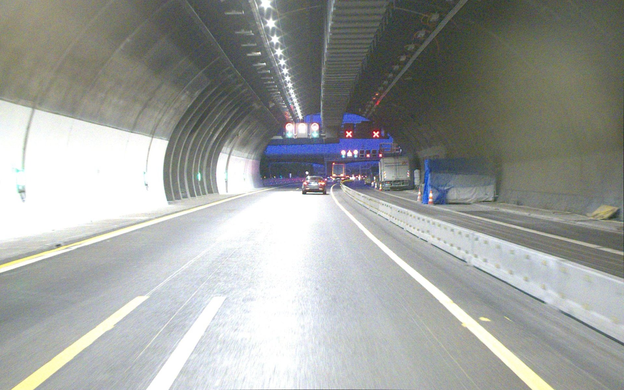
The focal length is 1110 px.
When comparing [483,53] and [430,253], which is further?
[483,53]

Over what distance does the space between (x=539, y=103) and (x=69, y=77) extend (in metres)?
24.8

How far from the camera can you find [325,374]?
848 cm

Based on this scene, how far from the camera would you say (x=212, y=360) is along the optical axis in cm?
919

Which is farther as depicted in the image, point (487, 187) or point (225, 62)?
point (487, 187)

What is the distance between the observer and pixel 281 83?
224ft

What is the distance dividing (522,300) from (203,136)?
1900 inches

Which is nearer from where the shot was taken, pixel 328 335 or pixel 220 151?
pixel 328 335

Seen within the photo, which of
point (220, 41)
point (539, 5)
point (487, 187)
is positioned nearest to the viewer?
point (539, 5)

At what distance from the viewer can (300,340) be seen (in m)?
10.1

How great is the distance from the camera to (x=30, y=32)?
22080mm

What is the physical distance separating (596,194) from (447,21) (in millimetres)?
9024

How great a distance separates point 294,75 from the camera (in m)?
68.2

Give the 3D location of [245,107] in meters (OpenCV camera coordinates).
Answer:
(-4.07, -5.26, 70.52)

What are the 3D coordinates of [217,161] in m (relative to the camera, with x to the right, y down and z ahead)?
(-6.26, -2.02, 75.16)

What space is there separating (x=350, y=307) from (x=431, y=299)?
1274 mm

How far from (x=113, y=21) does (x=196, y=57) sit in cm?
1362

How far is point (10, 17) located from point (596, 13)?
1710cm

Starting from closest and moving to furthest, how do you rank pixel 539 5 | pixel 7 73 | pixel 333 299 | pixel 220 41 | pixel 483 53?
pixel 333 299, pixel 7 73, pixel 539 5, pixel 220 41, pixel 483 53

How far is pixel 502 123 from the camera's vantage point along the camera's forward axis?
57.6 metres

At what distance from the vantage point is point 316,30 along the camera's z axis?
1974 inches

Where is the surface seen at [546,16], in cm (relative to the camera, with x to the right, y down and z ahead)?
(740, -542, 3482)

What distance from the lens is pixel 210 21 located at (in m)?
35.7
